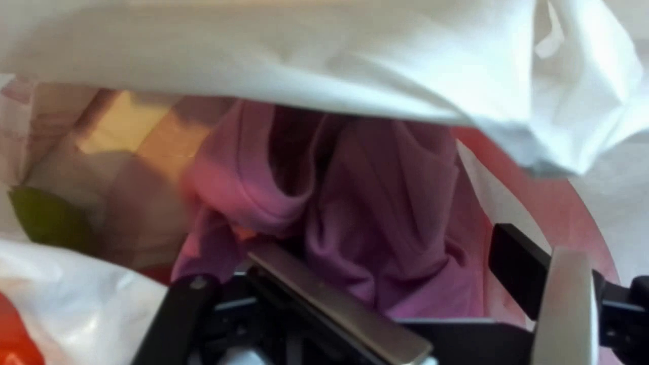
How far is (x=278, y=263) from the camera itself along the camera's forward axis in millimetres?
111

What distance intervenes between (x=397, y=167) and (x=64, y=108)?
15.8cm

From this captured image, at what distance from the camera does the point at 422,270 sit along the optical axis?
139mm

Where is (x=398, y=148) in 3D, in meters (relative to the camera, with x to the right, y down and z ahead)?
(0.027, -0.013, 0.139)

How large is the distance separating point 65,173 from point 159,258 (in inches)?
2.56

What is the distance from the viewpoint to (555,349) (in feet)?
0.249

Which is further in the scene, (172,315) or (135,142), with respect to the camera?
(135,142)

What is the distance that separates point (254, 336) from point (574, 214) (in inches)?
6.53

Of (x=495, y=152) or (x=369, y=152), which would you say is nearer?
(x=369, y=152)

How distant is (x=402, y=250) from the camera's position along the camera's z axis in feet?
0.456

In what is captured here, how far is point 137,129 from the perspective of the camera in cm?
18.6

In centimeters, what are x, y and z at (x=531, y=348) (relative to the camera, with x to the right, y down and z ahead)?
(4.6, 3.7, 8.4)

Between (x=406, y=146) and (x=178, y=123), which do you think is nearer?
(x=406, y=146)

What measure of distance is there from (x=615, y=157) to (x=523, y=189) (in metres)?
0.044

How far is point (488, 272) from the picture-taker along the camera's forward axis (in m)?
0.174

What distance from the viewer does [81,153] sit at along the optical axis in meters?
0.191

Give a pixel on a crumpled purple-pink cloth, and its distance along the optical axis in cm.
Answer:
(387, 197), 14.0 cm

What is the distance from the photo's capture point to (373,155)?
0.140 metres
